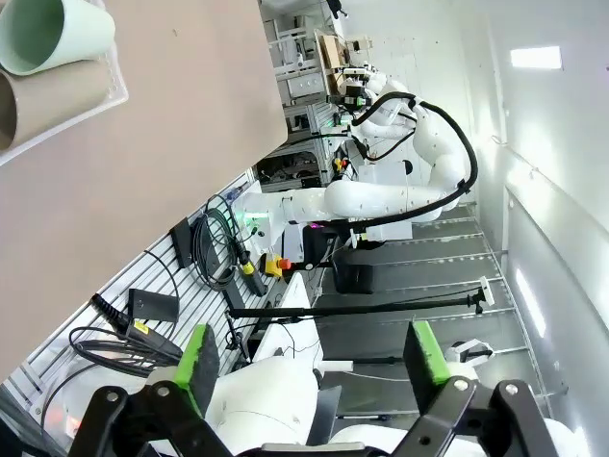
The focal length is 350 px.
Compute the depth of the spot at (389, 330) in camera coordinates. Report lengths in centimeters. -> About 331.8 centimeters.
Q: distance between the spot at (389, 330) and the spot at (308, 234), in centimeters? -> About 147.5 centimeters.
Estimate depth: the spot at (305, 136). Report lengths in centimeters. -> About 225.4 centimeters.
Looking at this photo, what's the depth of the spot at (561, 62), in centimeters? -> About 191.8 centimeters.
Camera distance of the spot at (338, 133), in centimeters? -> About 227.5 centimeters.
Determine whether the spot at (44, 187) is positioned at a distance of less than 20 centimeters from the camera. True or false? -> False.
